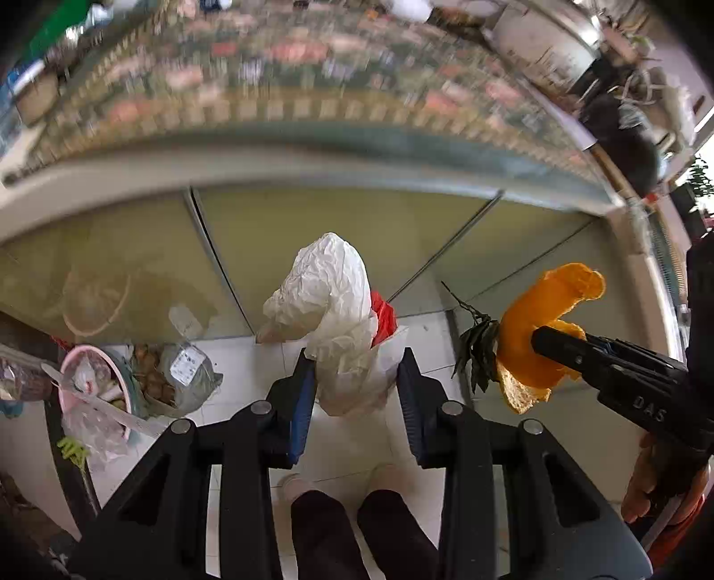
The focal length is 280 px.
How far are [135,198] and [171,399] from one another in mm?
672

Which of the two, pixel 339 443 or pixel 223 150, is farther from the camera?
pixel 339 443

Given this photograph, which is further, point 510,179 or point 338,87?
point 510,179

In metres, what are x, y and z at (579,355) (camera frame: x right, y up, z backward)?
(0.119, -0.036, -0.107)

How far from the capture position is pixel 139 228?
20.5 centimetres

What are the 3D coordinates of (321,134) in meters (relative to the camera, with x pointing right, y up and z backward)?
(-0.022, 0.097, -0.153)

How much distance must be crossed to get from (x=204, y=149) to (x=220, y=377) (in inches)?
29.37

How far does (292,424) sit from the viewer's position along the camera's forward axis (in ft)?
0.241

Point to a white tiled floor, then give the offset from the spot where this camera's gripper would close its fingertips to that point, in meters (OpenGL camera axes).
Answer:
(446, 348), offset (0.325, -0.183, -0.804)

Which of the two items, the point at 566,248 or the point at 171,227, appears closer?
the point at 171,227

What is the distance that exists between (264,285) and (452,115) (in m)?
0.351

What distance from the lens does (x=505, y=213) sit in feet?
1.081

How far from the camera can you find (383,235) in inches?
13.39

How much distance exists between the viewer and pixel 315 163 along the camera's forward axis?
0.581 feet

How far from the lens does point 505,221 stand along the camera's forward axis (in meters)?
0.352

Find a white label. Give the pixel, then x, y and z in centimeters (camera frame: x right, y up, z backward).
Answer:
(185, 370), at (-48.1, -23.3, -63.8)

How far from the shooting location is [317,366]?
10.3 centimetres

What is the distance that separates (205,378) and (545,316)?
0.806 meters

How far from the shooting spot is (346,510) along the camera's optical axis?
2.141ft
